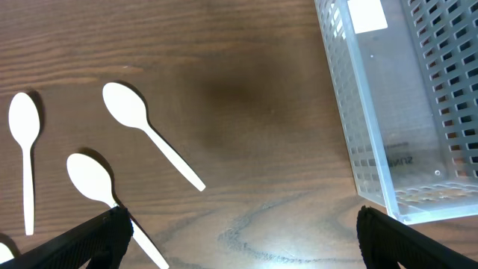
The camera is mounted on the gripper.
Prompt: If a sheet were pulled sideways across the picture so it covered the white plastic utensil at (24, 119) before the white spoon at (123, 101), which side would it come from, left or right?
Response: Left.

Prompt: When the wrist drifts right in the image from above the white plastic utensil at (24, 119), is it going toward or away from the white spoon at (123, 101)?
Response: Toward.

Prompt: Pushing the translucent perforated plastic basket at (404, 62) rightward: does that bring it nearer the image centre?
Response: No.

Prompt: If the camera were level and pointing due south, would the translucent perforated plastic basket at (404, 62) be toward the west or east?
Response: West.

